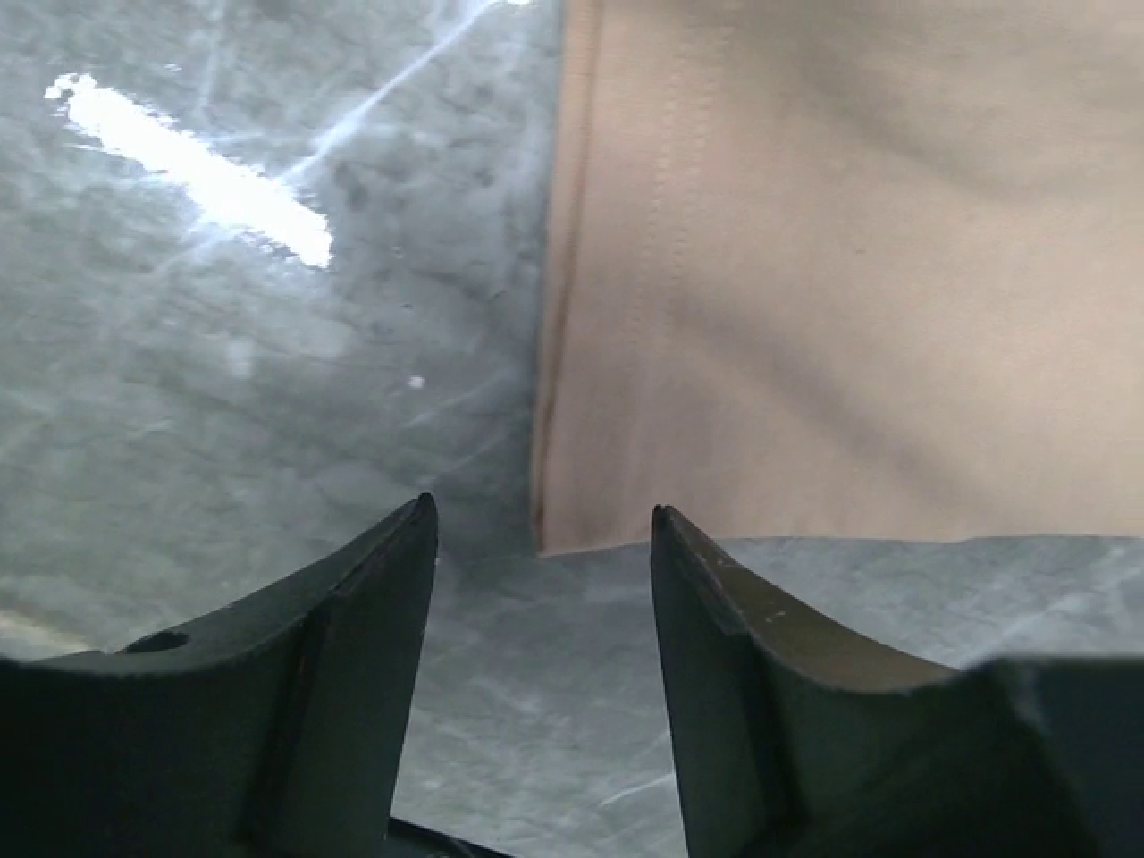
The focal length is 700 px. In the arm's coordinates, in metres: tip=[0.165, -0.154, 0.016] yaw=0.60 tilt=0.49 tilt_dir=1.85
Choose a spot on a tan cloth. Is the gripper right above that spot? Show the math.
Tan cloth: at (848, 224)
Going straight down, the gripper lands at: (536, 494)
Gap right in the image ~ 0.065 m
Gap up in the image ~ 0.059 m
Image right, in the arm's axes = (cos(yaw), sin(yaw)) = (cos(0.60), sin(0.60)) = (0.825, 0.565)
Image up, in the arm's axes = (-sin(yaw), cos(yaw)) = (-0.565, 0.825)
Move = gap right * image right + gap up * image up = 0.065 * (0.825, 0.565) + 0.059 * (-0.565, 0.825) = (0.020, 0.085) m
Target = tip + move = (0.165, -0.154) + (0.020, 0.085) = (0.185, -0.069) m
Distance to move = sqrt(0.020**2 + 0.085**2) = 0.087 m
Lined up (within 0.02 m)? 0.087 >= 0.02, so no
